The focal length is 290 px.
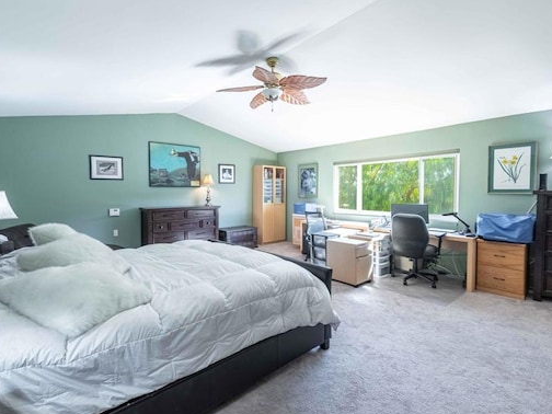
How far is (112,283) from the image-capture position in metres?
1.46

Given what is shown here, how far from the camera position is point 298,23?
92.6 inches

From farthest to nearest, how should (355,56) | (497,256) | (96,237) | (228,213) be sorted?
(228,213) > (96,237) > (497,256) > (355,56)

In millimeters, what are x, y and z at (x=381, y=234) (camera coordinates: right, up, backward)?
(1562, -410, -4470)

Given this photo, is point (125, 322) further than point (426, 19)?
No

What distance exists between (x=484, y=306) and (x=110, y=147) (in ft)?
18.3

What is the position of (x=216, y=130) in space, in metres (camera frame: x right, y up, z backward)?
(-1.26, 1.60, -5.99)

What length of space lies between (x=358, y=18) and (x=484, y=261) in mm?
3223

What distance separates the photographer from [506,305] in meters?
3.39

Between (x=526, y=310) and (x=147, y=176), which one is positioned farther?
(x=147, y=176)

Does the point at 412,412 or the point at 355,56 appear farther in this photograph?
the point at 355,56

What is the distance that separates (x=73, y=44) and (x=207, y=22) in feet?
3.30

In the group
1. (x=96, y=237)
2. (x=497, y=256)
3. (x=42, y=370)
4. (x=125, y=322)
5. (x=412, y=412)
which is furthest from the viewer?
(x=96, y=237)

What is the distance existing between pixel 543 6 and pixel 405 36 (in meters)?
0.89

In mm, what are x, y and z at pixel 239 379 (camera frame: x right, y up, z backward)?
(-225, -1030, -1770)

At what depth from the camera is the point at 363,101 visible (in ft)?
13.2

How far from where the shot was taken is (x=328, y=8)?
219 centimetres

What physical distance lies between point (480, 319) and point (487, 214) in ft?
4.70

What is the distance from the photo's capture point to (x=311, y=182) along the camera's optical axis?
21.0 feet

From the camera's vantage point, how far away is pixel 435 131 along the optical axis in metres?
4.59

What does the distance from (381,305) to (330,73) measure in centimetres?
270

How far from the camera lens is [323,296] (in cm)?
225

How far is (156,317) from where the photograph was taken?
1439 mm
